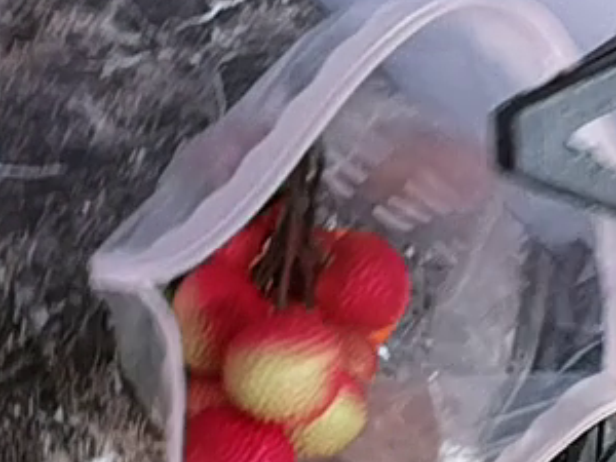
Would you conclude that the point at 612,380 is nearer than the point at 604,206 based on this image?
No

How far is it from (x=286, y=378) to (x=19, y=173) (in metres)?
0.241

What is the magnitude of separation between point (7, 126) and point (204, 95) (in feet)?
0.511

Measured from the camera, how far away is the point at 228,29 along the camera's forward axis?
55.1cm

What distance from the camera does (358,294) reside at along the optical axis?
0.270 metres

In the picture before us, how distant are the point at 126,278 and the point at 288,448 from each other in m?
0.095

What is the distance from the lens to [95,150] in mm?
410

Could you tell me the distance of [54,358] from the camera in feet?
1.080

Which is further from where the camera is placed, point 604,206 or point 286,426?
point 286,426

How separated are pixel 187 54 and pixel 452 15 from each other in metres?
0.387

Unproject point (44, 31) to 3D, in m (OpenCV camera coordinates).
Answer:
(-0.177, -0.132, 0.436)

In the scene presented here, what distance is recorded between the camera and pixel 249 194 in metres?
0.145

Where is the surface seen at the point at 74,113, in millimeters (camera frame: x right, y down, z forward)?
(-145, -71, 416)

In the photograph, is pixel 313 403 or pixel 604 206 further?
pixel 313 403

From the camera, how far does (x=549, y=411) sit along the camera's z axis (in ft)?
0.621

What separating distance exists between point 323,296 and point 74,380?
14.1 cm

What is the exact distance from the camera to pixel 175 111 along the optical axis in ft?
1.534

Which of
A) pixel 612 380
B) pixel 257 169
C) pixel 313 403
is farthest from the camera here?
pixel 313 403

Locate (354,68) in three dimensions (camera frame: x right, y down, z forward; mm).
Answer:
(9, -33, 140)

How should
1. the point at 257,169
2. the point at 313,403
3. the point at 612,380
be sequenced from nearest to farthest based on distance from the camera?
the point at 257,169, the point at 612,380, the point at 313,403

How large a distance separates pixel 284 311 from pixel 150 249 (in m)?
0.075

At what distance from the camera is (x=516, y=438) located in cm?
19.2

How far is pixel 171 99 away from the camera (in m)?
0.473
